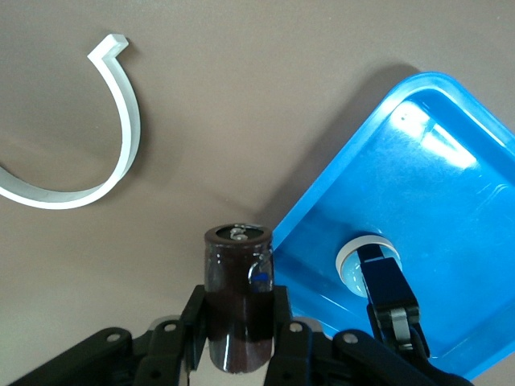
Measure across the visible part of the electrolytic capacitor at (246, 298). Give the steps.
True span ≈ 3.1 cm
Edges: (204, 298), (273, 298)
Span in the image = 273 - 204 = 69 px
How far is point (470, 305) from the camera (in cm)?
37.0
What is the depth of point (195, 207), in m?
0.313
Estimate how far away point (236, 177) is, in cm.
30.0
